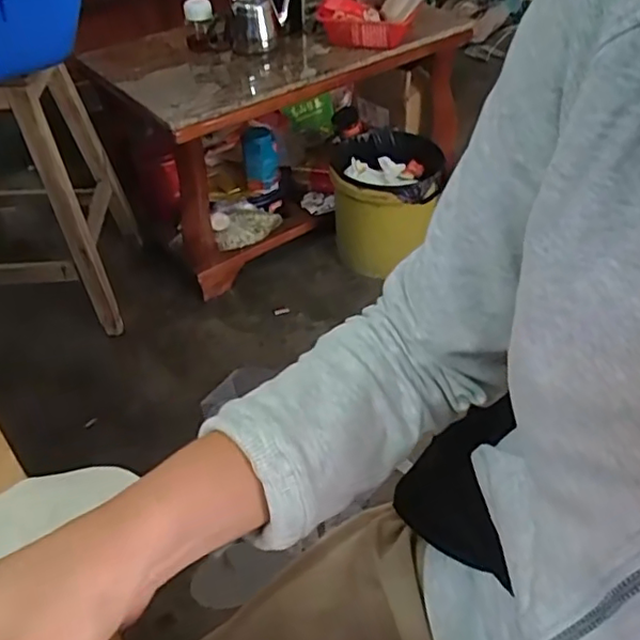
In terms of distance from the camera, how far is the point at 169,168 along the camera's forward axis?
141.4 cm

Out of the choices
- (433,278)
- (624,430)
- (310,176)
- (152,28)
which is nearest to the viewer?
(624,430)

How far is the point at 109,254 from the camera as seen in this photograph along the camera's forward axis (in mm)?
1518

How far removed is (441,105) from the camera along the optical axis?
1.624 metres

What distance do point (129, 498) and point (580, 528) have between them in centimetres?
19.3

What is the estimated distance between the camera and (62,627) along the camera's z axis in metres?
0.235

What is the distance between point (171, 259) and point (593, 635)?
1394mm

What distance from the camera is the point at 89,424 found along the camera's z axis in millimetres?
1223

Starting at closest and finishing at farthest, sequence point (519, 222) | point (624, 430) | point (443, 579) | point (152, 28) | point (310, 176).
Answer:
point (624, 430) < point (519, 222) < point (443, 579) < point (310, 176) < point (152, 28)

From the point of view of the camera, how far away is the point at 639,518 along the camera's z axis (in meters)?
0.226

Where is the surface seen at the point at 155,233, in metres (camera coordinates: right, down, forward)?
(-0.414, -0.218, 1.546)

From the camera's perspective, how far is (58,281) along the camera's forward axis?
4.321 feet

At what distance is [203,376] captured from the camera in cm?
130.4

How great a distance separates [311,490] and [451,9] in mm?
2391

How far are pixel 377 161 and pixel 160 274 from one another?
58.3 centimetres

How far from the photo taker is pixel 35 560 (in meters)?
0.249

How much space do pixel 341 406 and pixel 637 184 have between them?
18.0cm

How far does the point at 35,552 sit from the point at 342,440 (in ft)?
0.495

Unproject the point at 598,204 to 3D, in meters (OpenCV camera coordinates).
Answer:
(0.106, -0.044, 0.235)

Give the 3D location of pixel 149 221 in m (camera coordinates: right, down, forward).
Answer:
(-0.422, -0.243, 1.519)

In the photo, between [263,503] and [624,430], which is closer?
[624,430]

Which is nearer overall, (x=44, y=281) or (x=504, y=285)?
(x=504, y=285)
